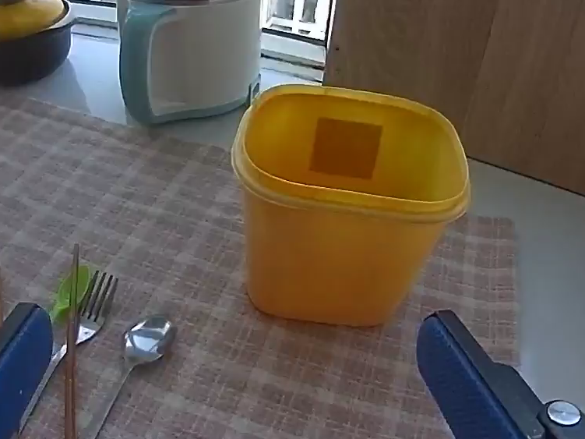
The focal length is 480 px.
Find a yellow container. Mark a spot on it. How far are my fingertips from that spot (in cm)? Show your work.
Where the fingertips would meet: pixel (234, 304), depth ≈ 12.9 cm
Yellow container: pixel (311, 195), depth ≈ 25.3 cm
Forward = object depth - fingertip depth = 25.3 - 12.9 = 12.4 cm
Right of the fingertips ≈ 4.2 cm
Down from the fingertips ≈ -2.4 cm
Straight-line distance = sqrt(forward^2 + right^2 + down^2) = sqrt(12.4^2 + 4.2^2 + (-2.4)^2) = 13.3 cm
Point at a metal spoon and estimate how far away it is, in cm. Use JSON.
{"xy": [146, 339], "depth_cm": 32.9}
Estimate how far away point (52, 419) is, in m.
0.28
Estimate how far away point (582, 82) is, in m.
0.42
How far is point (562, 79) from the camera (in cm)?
43.0
